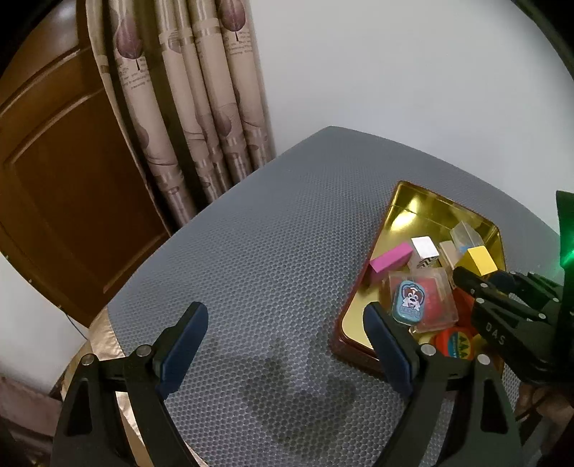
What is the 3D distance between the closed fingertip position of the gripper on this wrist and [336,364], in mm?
116

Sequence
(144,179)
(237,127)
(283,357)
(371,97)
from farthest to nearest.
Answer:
(237,127), (144,179), (371,97), (283,357)

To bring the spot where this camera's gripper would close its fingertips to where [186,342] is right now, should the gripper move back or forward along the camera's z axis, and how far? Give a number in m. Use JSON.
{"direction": "back", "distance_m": 0.051}

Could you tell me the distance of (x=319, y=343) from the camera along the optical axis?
20.9 centimetres

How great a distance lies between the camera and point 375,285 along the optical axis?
23.2cm

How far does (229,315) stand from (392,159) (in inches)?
17.48

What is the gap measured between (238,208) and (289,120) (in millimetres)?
445

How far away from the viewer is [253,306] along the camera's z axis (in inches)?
9.53

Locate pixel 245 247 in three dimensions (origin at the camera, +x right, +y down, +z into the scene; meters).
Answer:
(-0.055, 0.004, 0.298)

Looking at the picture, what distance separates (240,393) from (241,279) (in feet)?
0.446

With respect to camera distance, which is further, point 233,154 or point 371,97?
point 233,154

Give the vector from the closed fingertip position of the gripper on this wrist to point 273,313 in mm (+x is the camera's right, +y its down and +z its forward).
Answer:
(-13, 41, 105)

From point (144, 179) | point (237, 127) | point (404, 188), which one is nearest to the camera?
point (404, 188)

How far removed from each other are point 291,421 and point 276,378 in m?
0.048

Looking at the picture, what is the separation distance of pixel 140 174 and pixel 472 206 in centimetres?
77.1

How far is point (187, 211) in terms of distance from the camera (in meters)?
0.666

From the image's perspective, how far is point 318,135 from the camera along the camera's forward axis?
513 mm

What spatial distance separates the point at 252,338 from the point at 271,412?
82 mm

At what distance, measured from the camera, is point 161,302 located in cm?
25.0

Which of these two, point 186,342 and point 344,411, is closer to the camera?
point 186,342

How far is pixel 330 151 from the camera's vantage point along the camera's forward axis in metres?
0.454

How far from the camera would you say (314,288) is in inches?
9.86

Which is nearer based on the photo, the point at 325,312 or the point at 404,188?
the point at 325,312

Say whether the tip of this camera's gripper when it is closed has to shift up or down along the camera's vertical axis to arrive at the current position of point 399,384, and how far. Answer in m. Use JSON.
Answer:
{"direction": "down", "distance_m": 0.019}

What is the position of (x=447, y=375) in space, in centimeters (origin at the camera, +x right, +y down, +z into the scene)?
(5.7, 4.6, 5.1)

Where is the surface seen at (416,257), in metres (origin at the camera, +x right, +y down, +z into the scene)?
(0.151, 0.016, 0.222)

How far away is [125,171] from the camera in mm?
426
